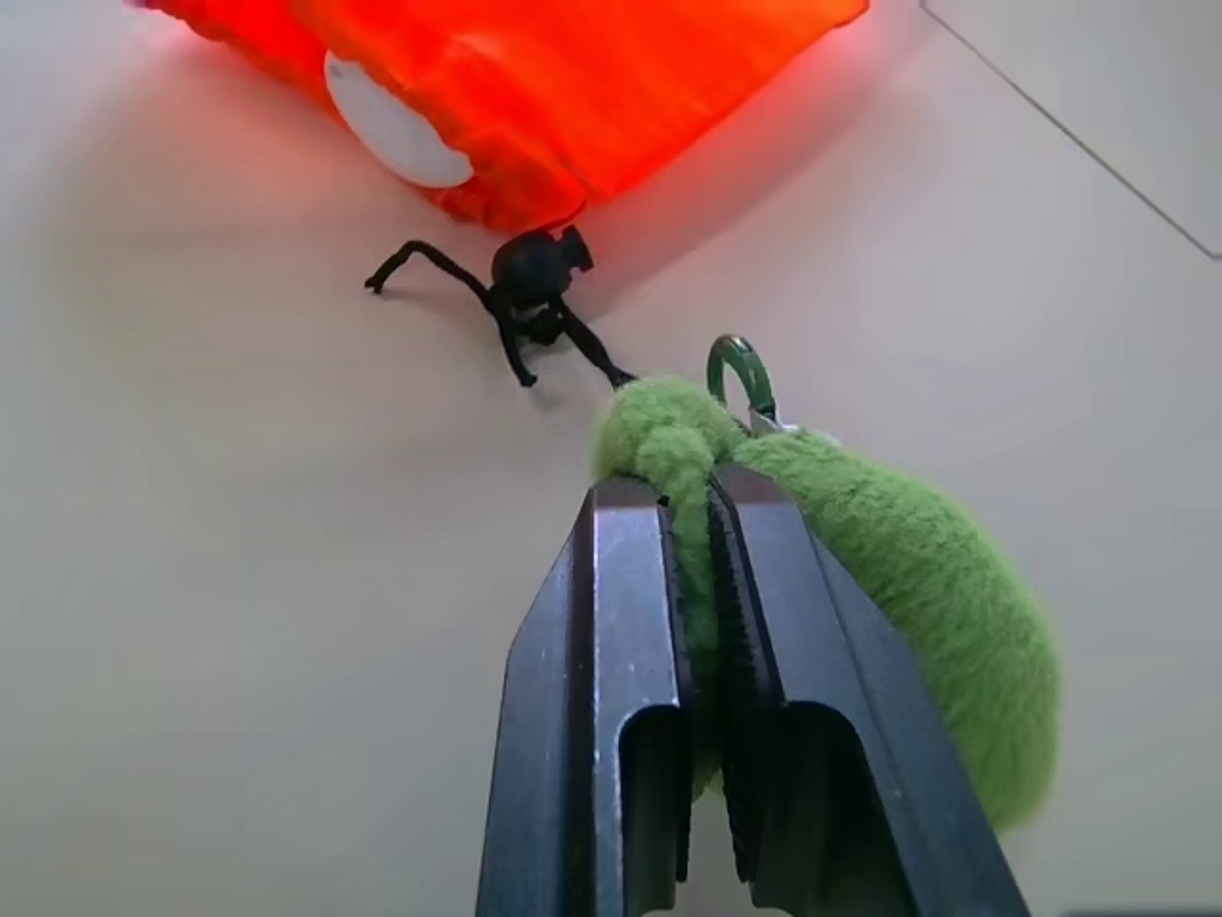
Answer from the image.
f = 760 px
Query: Looking at this photo, is the white tube at (400,127) or the fuzzy green tag at (898,574) farther from where the picture was taken?
Result: The white tube
Query: Longest visible extent of the white tube at (400,127)? Roughly is fine. Spell it out.
Result: Four centimetres
